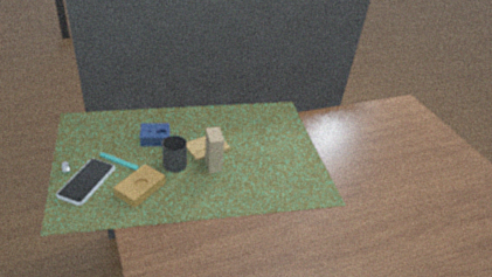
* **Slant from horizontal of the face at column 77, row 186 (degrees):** 0 degrees
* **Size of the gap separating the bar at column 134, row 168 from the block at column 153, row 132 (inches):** 3 inches
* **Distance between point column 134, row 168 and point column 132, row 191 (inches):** 4 inches
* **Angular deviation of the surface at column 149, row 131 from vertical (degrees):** 89 degrees
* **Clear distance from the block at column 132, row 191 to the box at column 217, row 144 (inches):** 4 inches
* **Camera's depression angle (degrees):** 38 degrees
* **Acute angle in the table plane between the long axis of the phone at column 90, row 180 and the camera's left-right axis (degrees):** 70 degrees
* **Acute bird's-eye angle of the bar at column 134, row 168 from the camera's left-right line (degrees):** 24 degrees
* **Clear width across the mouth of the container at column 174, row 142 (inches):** 2 inches
